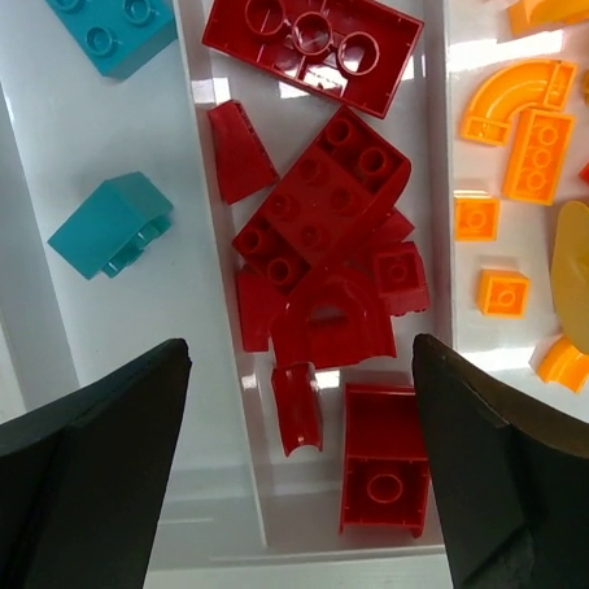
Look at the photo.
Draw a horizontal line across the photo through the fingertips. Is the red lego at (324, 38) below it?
no
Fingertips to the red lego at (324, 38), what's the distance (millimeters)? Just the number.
97
